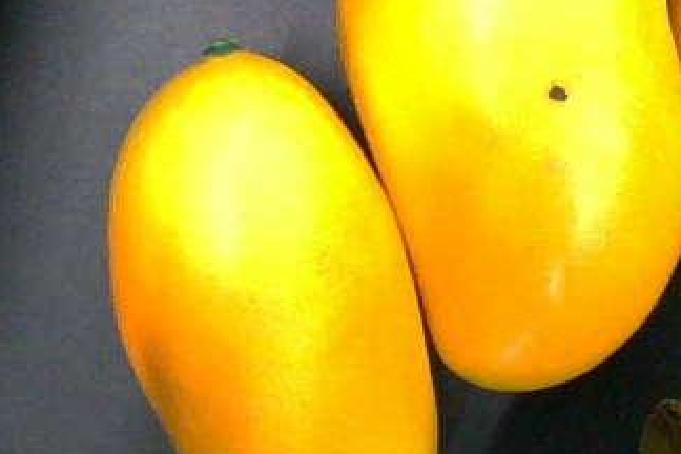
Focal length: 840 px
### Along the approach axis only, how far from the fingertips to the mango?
about 0.043 meters

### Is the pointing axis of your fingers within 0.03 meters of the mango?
yes

